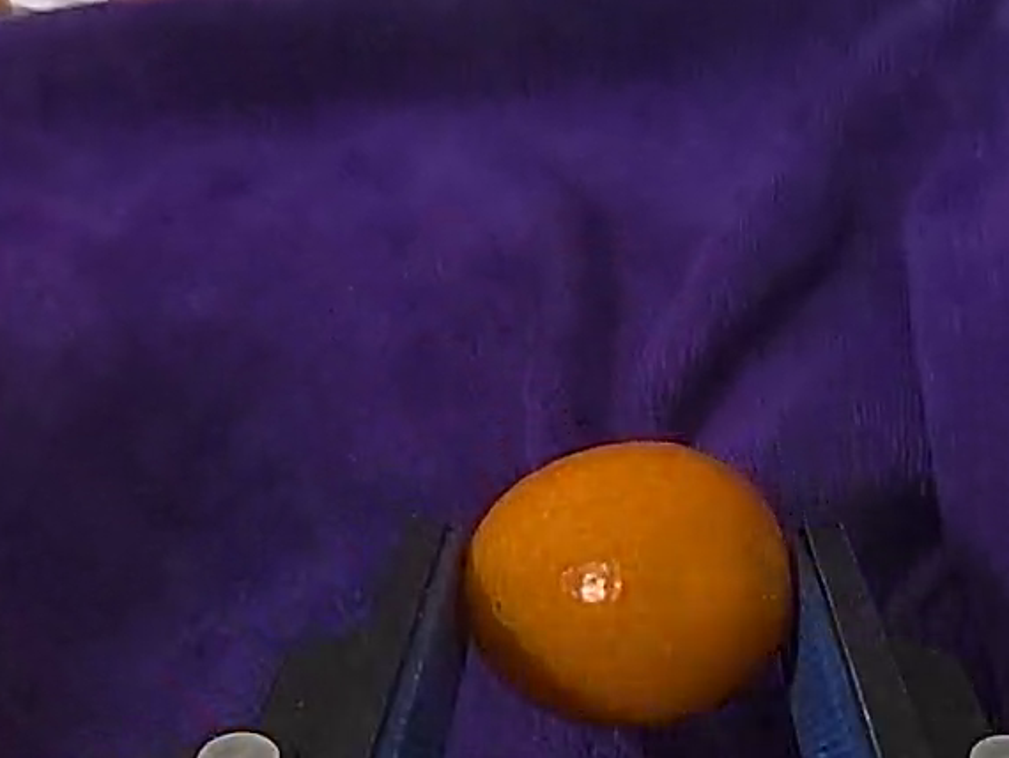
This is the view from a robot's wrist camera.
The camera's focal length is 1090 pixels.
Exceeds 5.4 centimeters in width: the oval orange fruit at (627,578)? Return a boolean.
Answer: false
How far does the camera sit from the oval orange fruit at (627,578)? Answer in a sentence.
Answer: The camera is 10.6 centimeters from the oval orange fruit at (627,578).
